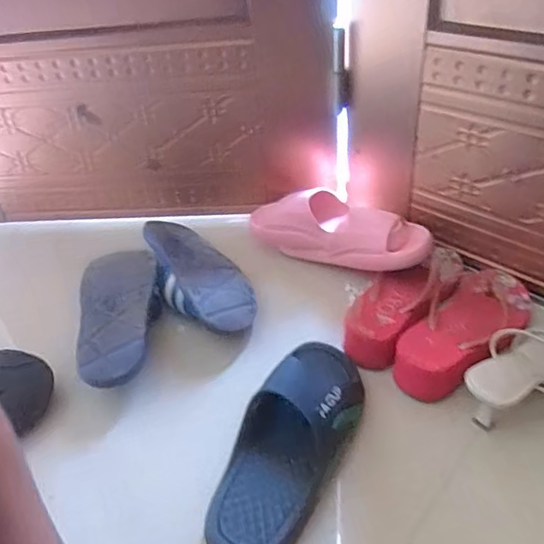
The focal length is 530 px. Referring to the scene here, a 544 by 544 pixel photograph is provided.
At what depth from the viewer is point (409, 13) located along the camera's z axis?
0.89 metres

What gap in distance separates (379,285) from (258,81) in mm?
346

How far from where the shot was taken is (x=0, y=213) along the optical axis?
3.159ft

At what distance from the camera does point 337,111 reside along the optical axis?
795mm

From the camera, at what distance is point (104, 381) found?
2.043 ft

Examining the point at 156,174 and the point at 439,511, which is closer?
the point at 439,511

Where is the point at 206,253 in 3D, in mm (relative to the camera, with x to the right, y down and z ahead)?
(-102, -31, 800)

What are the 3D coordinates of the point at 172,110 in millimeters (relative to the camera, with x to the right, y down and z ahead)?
(-159, -258, 806)

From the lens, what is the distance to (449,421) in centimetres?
62.0

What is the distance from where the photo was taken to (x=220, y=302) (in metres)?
0.69

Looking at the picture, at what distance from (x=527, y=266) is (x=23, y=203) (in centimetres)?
84.0

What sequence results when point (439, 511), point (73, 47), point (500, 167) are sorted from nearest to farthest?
point (439, 511)
point (500, 167)
point (73, 47)

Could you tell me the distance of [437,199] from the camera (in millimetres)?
772

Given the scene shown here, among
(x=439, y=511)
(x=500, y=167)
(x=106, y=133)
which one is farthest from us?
(x=106, y=133)

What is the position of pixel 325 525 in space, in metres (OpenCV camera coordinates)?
(0.050, 0.241, 0.547)

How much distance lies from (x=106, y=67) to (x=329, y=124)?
1.177ft

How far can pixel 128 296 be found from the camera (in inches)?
28.34

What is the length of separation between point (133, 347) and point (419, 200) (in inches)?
18.24

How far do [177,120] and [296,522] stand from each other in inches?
22.96

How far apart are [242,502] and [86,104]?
62.3 cm

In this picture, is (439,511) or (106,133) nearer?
(439,511)

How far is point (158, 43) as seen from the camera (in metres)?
0.74

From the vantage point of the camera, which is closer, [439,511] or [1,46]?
[439,511]
